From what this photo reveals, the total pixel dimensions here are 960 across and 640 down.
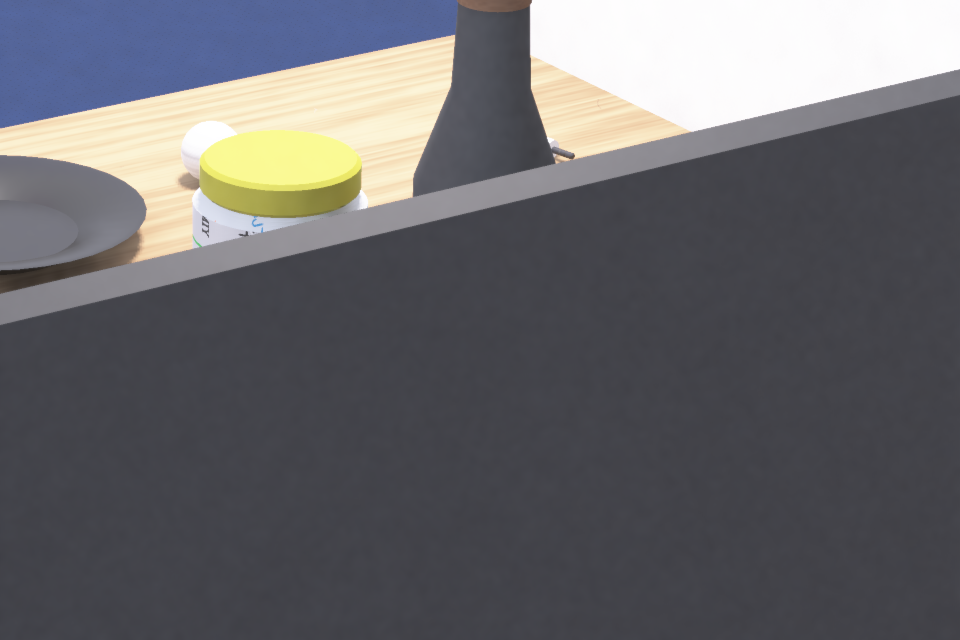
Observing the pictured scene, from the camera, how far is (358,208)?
1573 mm

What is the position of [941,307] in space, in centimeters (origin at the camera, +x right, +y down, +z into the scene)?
(16.4, -0.4, 131.6)

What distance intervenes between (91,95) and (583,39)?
6.533 ft

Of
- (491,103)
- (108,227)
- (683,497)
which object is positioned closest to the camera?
(683,497)

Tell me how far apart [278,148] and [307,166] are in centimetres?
2.4

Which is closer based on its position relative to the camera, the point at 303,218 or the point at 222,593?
the point at 222,593

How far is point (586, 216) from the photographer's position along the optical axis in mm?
1198

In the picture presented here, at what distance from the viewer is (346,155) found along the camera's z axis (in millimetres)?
1580

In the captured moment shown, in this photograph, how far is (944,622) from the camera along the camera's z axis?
1.377 m

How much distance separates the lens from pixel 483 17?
1.450 m

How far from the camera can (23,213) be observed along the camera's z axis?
5.902 ft

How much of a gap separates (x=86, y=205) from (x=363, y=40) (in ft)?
7.710

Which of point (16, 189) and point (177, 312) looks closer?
point (177, 312)

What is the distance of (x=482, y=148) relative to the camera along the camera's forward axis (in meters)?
1.463

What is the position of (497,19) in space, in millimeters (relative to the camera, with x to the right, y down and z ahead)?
(7, -117, 1450)

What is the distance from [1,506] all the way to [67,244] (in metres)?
0.676

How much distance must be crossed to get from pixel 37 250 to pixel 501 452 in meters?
0.592

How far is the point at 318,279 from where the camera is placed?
3.739 ft

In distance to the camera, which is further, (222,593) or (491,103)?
(491,103)

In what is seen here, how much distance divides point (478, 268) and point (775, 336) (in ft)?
0.456

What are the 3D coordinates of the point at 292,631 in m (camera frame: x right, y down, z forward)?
(-0.060, 0.099, 1.183)

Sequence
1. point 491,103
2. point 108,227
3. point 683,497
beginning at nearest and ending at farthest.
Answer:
1. point 683,497
2. point 491,103
3. point 108,227

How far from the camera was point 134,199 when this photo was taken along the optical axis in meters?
1.792
